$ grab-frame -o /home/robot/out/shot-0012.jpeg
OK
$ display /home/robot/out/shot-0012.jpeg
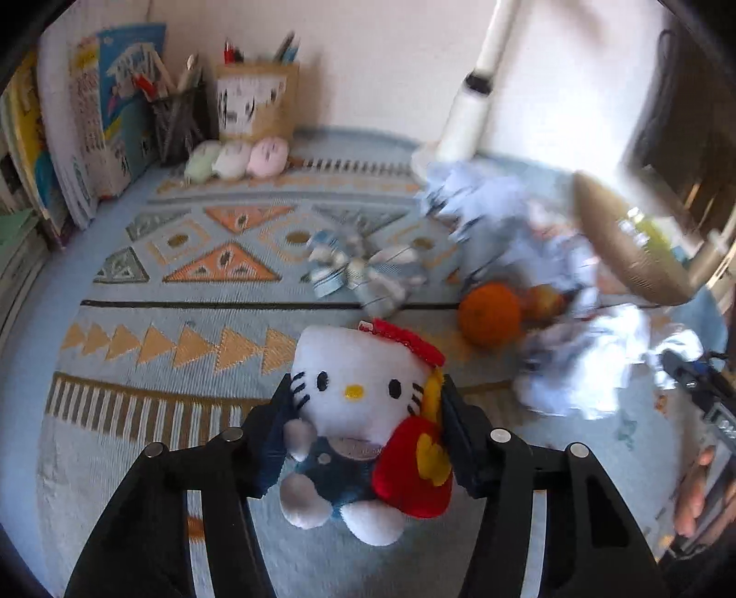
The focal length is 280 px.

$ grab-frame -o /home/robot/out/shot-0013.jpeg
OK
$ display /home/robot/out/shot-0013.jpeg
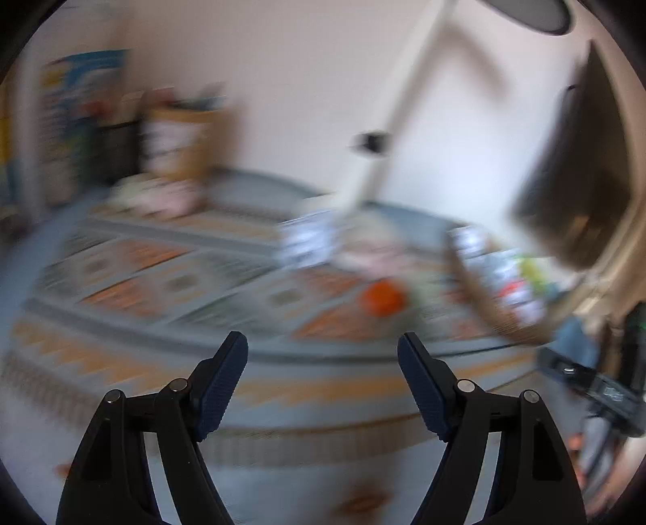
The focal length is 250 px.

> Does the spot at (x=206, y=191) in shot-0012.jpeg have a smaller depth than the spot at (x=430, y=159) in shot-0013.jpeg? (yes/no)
yes
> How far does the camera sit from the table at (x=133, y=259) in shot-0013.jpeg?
7.7 inches
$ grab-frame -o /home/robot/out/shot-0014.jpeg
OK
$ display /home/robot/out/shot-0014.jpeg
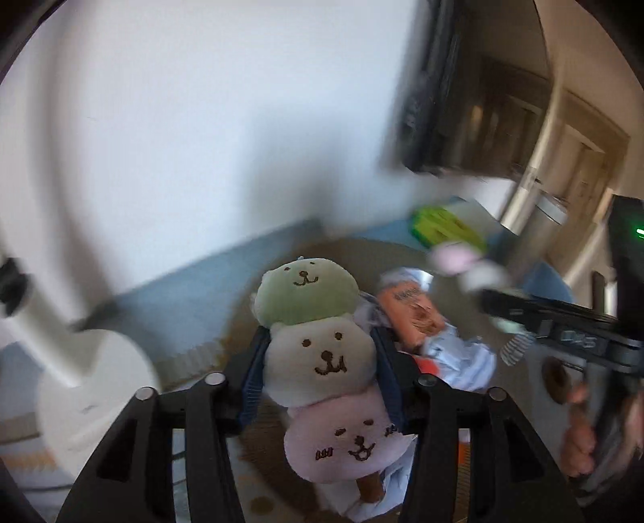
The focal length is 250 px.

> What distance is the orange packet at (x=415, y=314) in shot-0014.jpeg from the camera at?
7.6 inches
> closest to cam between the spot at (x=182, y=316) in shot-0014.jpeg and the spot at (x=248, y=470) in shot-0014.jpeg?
the spot at (x=248, y=470) in shot-0014.jpeg
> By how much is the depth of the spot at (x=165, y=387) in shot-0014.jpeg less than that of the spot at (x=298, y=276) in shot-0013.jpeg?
3.5 inches
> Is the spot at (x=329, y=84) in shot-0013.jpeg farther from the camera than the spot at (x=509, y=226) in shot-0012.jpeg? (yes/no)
yes
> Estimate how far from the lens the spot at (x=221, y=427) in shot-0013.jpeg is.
5.1 inches
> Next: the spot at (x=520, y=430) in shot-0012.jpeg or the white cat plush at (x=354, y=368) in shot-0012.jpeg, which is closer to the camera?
the white cat plush at (x=354, y=368) in shot-0012.jpeg
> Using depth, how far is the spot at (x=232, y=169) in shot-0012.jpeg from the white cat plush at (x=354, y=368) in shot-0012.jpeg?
9.9 inches
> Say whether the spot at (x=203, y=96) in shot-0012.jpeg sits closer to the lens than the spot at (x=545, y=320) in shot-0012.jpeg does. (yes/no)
no
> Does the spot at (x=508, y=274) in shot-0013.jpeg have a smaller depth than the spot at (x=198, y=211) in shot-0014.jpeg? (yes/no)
no
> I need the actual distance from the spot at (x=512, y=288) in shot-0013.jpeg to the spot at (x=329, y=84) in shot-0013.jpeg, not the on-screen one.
16.5 inches
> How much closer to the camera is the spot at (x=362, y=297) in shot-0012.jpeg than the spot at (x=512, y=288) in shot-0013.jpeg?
4.9 inches
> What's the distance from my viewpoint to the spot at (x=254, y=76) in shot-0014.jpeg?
6.1 inches
